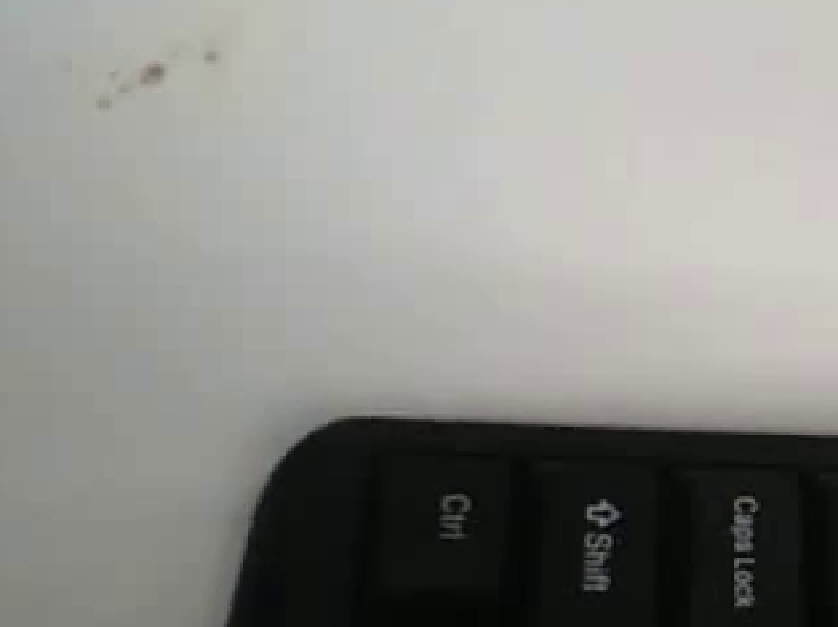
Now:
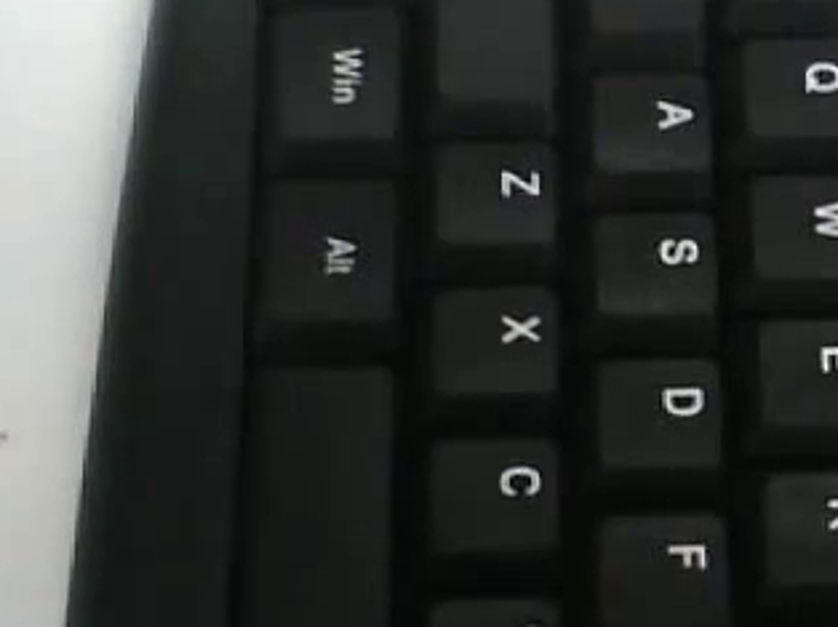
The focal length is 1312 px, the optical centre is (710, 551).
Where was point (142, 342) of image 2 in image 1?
out of view
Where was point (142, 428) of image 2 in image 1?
out of view
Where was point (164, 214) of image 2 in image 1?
out of view
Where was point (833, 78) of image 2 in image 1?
out of view
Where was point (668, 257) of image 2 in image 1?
out of view
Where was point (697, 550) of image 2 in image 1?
out of view
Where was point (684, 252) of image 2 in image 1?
out of view
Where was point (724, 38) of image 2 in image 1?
out of view
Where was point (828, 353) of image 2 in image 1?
out of view
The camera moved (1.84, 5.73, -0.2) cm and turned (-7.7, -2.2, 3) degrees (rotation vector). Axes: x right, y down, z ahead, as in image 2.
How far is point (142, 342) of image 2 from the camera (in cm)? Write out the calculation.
Match in image 1: out of view, so can't triangulate
Depth by eye ≈ 15.8 cm
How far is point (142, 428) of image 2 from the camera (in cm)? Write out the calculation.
Match in image 1: out of view, so can't triangulate
Depth by eye ≈ 15.5 cm
